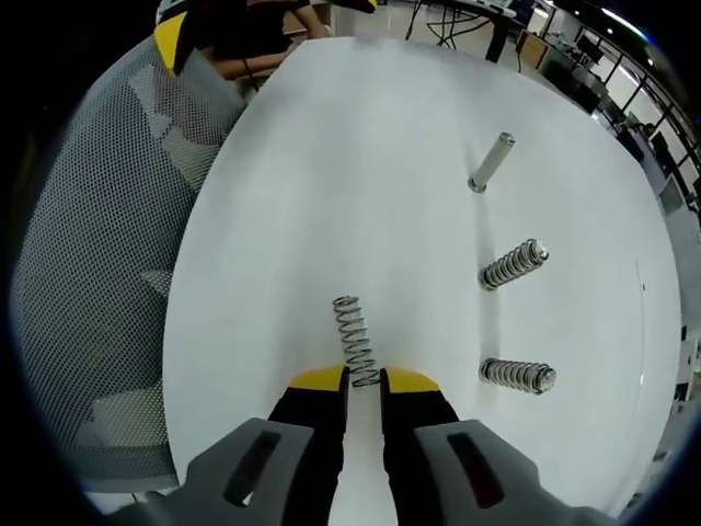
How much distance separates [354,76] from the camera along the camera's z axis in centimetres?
22.5

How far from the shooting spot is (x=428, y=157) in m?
0.18

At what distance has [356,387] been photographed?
0.405ft

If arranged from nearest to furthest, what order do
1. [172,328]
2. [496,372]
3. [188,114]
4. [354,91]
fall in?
[496,372] → [172,328] → [188,114] → [354,91]

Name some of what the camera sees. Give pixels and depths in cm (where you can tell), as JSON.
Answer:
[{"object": "loose spring", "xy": [356, 339], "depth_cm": 13.4}, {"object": "grey mesh chair", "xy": [111, 219]}]

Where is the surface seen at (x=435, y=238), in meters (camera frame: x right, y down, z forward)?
(0.052, -0.020, 0.154)

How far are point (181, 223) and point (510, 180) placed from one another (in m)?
0.33

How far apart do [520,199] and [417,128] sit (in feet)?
0.39

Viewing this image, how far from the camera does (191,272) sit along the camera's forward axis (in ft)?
0.48

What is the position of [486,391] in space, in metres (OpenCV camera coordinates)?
(0.084, 0.083, 0.122)

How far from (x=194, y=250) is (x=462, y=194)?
8.63 inches

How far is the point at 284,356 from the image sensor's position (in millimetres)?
130

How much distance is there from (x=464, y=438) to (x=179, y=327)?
18.7cm

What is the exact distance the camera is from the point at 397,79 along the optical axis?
22.4cm

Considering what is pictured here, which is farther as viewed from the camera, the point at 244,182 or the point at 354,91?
the point at 354,91

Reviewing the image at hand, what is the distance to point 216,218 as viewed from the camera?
0.16 m

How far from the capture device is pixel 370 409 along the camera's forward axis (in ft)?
0.40

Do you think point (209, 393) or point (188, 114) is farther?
point (188, 114)
